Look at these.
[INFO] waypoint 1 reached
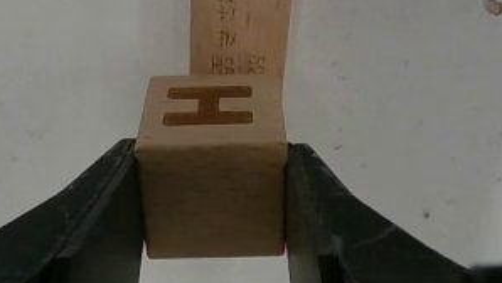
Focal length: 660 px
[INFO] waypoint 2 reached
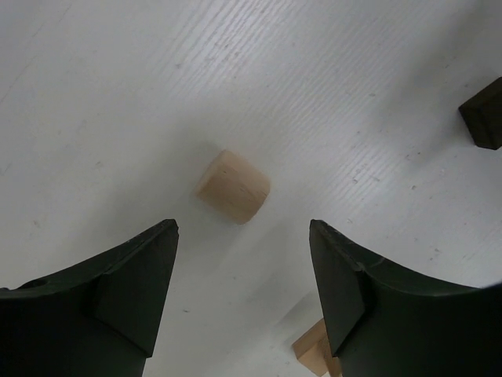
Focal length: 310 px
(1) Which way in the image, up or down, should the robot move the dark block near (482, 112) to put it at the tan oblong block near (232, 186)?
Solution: Down.
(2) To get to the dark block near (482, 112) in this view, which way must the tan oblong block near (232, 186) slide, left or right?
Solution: Right.
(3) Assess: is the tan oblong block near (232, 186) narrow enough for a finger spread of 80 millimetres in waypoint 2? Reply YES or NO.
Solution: YES.
